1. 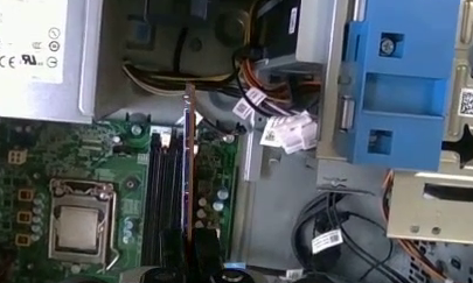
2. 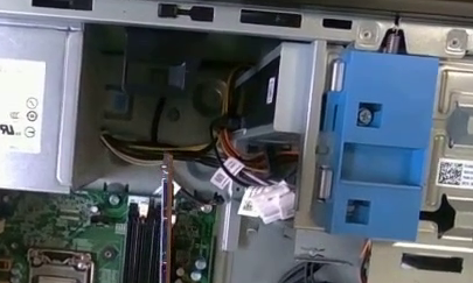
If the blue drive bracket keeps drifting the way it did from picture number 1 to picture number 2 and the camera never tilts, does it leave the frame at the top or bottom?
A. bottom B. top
A
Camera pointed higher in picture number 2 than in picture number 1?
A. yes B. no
A
